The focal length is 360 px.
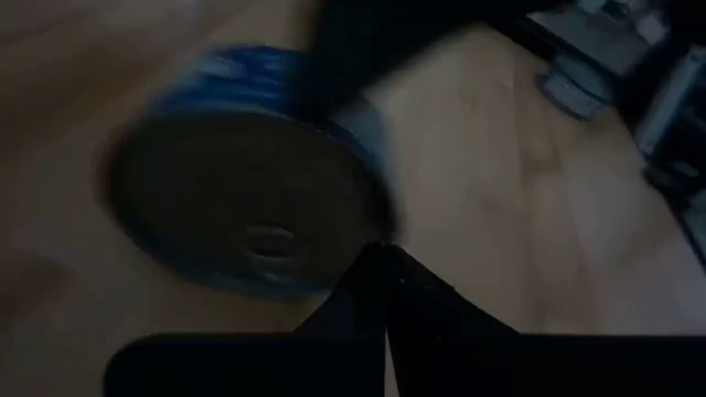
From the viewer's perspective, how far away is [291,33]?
0.266 m

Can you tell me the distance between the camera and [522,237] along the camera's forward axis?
0.765 feet

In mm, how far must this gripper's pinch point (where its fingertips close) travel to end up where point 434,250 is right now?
90

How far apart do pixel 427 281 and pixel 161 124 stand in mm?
76

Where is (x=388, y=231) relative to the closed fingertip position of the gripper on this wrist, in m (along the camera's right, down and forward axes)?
(0.000, -0.010, 0.003)

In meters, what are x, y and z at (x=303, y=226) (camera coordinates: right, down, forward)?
(-0.016, 0.008, 0.111)

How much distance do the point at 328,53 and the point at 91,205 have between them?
0.116 m

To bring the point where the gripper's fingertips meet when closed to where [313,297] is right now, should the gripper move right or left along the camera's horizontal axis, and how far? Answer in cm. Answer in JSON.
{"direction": "left", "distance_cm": 2.7}

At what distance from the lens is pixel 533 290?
0.680 feet

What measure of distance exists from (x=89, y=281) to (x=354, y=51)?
0.115 meters

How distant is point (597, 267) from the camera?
0.250 metres

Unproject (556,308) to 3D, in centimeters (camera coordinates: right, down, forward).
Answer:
(11.7, 6.2, 20.7)

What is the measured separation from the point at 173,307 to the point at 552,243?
23.3 centimetres

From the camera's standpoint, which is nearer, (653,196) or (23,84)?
(23,84)

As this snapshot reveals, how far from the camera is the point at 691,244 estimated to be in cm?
34.0

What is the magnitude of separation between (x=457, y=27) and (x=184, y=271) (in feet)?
0.386

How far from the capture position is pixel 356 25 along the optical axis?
0.069 meters

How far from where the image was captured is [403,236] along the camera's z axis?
0.190 metres

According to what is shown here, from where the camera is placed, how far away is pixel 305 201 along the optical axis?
0.342 ft

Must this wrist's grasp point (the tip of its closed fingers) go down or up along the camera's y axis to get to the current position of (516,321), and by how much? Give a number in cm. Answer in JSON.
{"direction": "down", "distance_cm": 4.4}

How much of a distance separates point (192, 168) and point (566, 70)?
443 mm

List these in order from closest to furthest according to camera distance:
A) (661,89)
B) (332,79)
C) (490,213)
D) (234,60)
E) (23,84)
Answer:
(332,79) → (234,60) → (23,84) → (490,213) → (661,89)

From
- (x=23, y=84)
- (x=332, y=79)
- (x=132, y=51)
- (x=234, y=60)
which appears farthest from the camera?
(x=132, y=51)

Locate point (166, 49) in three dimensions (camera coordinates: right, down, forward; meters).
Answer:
(-0.107, -0.086, 0.200)

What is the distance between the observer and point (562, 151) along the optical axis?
1.125ft

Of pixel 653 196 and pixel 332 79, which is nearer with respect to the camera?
pixel 332 79

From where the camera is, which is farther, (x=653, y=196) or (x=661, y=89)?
(x=661, y=89)
